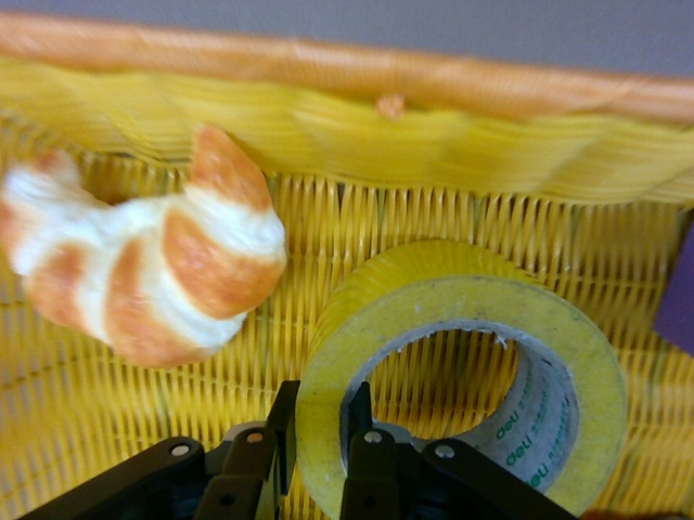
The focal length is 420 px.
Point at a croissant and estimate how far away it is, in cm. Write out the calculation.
Location: (141, 260)
Endpoints: (17, 275), (283, 230)
Span in pixels = sqrt((283 - 17)^2 + (275 - 230)^2) = 270 px
Real span: about 9.6 cm
Distance = focal length * real span / span in pixels = 420 * 9.6 / 270 = 14.9 cm
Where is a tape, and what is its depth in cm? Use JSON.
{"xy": [466, 375], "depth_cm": 19.9}
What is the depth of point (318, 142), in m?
0.15
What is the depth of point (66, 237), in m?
0.14
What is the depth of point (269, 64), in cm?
11.1
